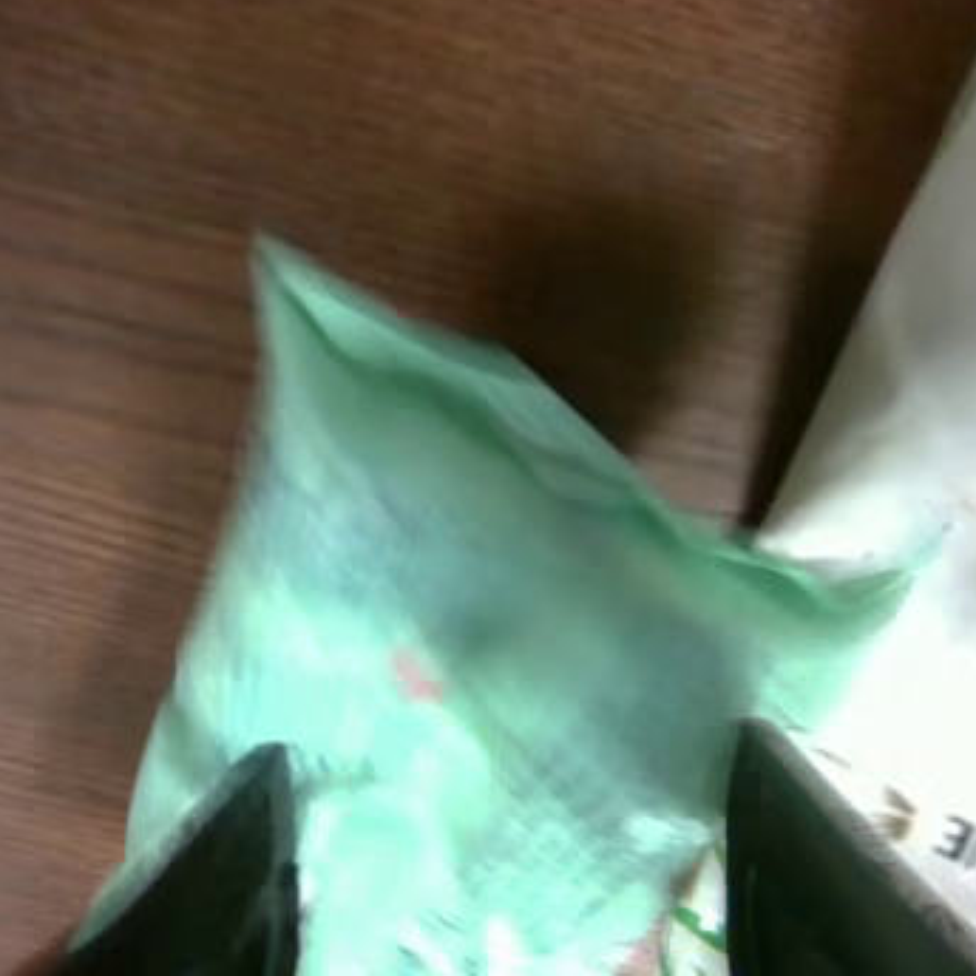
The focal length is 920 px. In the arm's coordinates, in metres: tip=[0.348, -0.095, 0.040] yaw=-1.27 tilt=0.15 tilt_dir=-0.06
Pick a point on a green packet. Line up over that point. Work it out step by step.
Green packet: at (497, 639)
Spot straight below the gripper: (467, 584)
Gap right in the image ≈ 0.002 m
Gap up in the image ≈ 0.013 m, after correcting for the viewing angle (in raw pixels, the point is below the landing spot)
Image right, in the arm's axes = (cos(yaw), sin(yaw)) = (cos(-1.27), sin(-1.27)) = (0.296, -0.955)
Image up, in the arm's axes = (-sin(yaw), cos(yaw)) = (0.955, 0.296)
Move = gap right × image right + gap up × image up = 0.002 × (0.296, -0.955) + 0.013 × (0.955, 0.296) = (0.013, 0.002) m
New position = tip + move = (0.348, -0.095) + (0.013, 0.002) = (0.361, -0.093) m
Distance to move = √(0.013² + 0.002²) = 0.013 m
Lined up already (within 0.02 m)? 0.013 < 0.02, so yes
